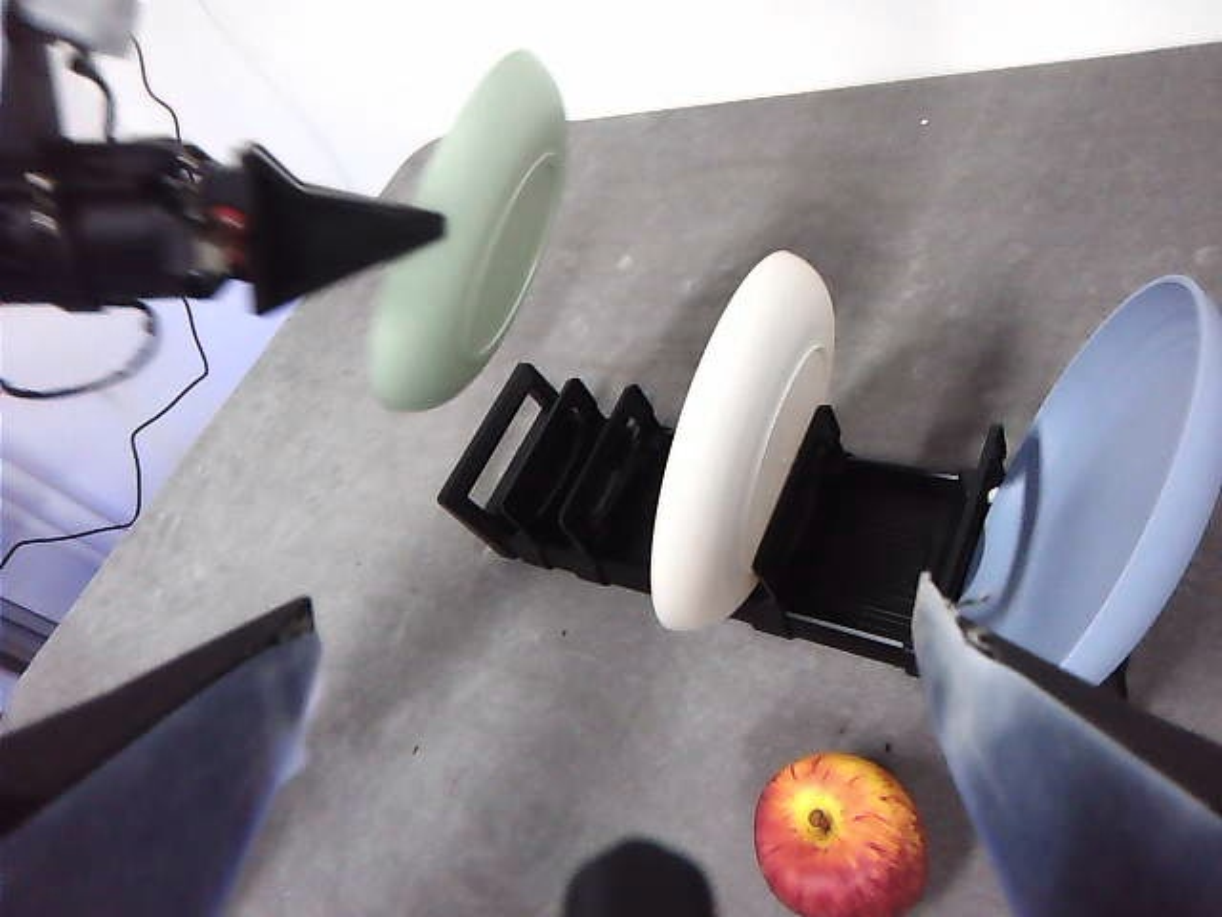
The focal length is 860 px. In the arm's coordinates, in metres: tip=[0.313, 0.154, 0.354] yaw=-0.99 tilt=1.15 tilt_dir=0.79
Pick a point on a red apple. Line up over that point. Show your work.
Red apple: pixel (837, 837)
Spot straight below the gripper: below the image
Error right in the image ≈ 0.036 m
Error up in the image ≈ -0.051 m, ignoring height (the point only appears above the landing spot because of the viewpoint)
Image right, in the arm's axes = (cos(yaw), sin(yaw)) = (cos(-0.99), sin(-0.99)) = (0.549, -0.836)
Image up, in the arm's axes = (-sin(yaw), cos(yaw)) = (0.836, 0.549)
Move = error right · image right + error up · image up = 0.036 · (0.549, -0.836) + (-0.051) · (0.836, 0.549) = (-0.023, -0.058) m
New position = tip + move = (0.313, 0.154) + (-0.023, -0.058) = (0.290, 0.096) m
Distance to move = √((-0.023)² + (-0.058)²) = 0.062 m
Lined up before the move (within 0.02 m)? 0.062 ≥ 0.02, so no
